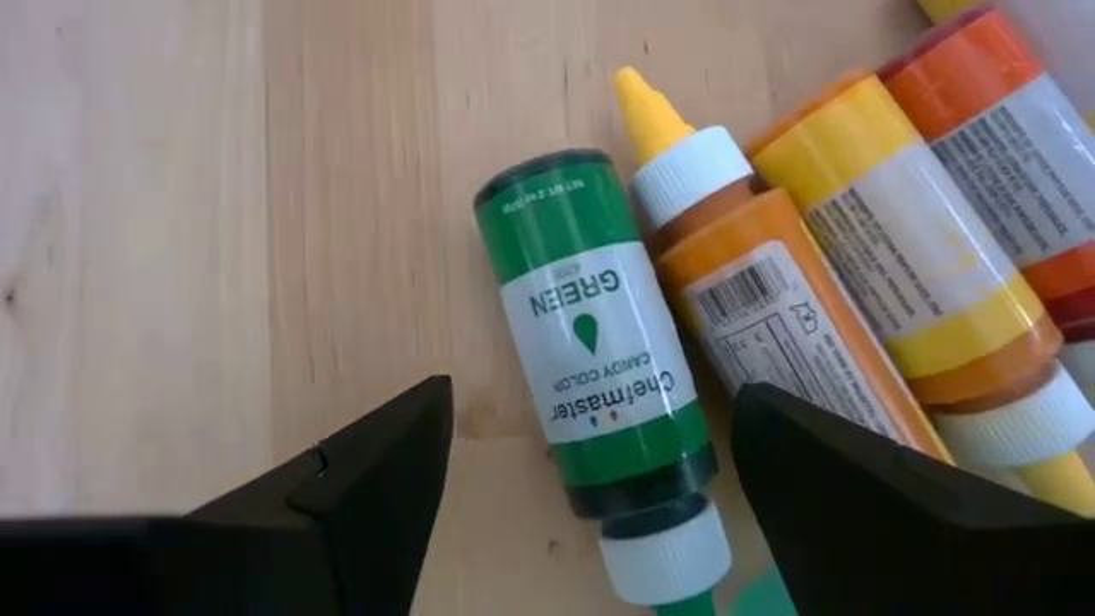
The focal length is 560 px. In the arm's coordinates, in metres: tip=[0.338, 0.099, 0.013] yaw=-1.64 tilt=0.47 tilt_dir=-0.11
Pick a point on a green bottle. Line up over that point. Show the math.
Green bottle: at (597, 402)
Spot straight below the gripper: (598, 398)
Error right in the picture ≈ -0.001 m
Error up in the picture ≈ 0.000 m
Picture right, in the arm's axes = (cos(yaw), sin(yaw)) = (cos(-1.64), sin(-1.64)) = (-0.069, -0.998)
Picture up, in the arm's axes = (-sin(yaw), cos(yaw)) = (0.998, -0.069)
Move = error right × picture right + error up × picture up = -0.001 × (-0.069, -0.998) + 0.000 × (0.998, -0.069) = (0.000, 0.001) m
Goal = tip + move = (0.338, 0.099) + (0.000, 0.001) = (0.338, 0.100) m
Length of the move = √(0.000² + 0.001²) = 0.001 m
Lined up before moving (within 0.02 m)? 0.001 < 0.02, so yes
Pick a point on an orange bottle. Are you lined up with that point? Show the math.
Orange bottle: at (787, 317)
Spot straight below the gripper: (598, 398)
Error right in the picture ≈ 0.035 m
Error up in the picture ≈ 0.015 m
Picture right, in the arm's axes = (cos(yaw), sin(yaw)) = (cos(-1.64), sin(-1.64)) = (-0.069, -0.998)
Picture up, in the arm's axes = (-sin(yaw), cos(yaw)) = (0.998, -0.069)
Move = error right × picture right + error up × picture up = 0.035 × (-0.069, -0.998) + 0.015 × (0.998, -0.069) = (0.013, -0.036) m
Goal = tip + move = (0.338, 0.099) + (0.013, -0.036) = (0.351, 0.063) m
Length of the move = √(0.013² + (-0.036)²) = 0.038 m
Lined up (within 0.02 m)? 0.038 ≥ 0.02, so no
